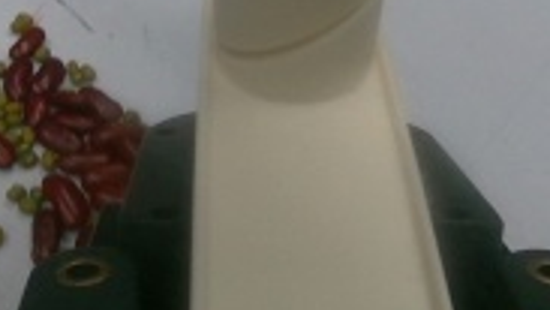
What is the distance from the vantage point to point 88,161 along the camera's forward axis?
176 mm

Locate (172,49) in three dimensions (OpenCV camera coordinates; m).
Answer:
(-0.034, -0.035, 0.213)

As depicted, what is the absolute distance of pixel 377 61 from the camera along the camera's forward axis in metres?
0.099

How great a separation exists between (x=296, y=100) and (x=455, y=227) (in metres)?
0.028

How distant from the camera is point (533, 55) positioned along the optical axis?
0.256 m

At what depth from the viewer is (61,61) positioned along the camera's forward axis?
0.649ft

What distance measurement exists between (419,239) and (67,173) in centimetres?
11.9

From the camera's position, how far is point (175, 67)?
20.8 cm

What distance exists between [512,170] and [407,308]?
152 mm

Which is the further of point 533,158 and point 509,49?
point 509,49

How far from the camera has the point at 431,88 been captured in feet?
0.753

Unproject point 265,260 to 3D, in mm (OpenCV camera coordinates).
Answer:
(-1, 13, 78)

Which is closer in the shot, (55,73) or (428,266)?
(428,266)

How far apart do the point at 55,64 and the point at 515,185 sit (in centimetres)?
14.7

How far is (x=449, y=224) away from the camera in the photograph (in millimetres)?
85

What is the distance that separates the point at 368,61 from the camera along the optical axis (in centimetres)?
9.8

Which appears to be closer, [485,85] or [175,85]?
[175,85]

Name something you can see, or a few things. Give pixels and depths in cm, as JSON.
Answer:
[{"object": "beans", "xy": [52, 151], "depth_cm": 17.6}]
